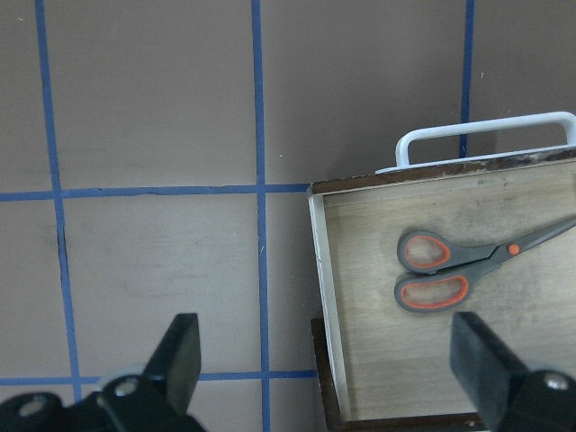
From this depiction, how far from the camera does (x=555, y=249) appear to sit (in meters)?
0.404

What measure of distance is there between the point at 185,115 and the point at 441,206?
29.8 cm

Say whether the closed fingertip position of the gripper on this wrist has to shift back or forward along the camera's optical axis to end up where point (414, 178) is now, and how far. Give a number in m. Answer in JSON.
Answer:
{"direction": "forward", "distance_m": 0.174}

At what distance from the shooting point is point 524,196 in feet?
1.326

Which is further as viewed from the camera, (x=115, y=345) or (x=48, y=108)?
(x=115, y=345)

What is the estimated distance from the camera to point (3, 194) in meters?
0.493

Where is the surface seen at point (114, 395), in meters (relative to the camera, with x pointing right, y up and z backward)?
(-0.041, -0.041, -0.095)

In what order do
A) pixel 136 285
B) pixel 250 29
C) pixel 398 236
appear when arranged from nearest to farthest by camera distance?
pixel 398 236, pixel 250 29, pixel 136 285

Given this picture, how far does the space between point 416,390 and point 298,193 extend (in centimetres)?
24.4

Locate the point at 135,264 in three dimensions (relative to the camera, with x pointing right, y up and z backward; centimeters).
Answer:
(-19.4, -6.0, -51.0)

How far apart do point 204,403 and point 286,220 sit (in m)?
0.261

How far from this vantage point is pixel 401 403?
40.0cm

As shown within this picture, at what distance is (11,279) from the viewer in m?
0.509

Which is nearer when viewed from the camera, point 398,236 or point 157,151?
point 398,236

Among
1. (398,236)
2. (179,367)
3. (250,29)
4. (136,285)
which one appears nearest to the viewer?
(179,367)

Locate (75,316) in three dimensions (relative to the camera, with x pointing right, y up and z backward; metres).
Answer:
(-0.272, -0.125, -0.518)

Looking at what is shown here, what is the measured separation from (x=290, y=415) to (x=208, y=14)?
497 mm

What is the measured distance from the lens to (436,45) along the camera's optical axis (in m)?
0.481

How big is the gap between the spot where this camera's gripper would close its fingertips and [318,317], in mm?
378

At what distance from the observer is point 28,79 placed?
0.475 m

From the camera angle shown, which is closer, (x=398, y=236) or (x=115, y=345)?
(x=398, y=236)

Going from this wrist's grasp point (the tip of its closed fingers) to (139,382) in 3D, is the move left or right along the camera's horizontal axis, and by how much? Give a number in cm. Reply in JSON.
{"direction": "left", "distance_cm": 4.9}

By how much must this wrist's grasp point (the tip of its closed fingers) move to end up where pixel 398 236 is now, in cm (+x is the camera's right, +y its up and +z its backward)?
(8.7, 1.8, -24.3)

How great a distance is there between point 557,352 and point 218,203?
38.6 cm

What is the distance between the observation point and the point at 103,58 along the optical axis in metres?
0.474

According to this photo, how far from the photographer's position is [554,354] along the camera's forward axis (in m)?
0.403

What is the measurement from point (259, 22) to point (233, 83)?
7.3 centimetres
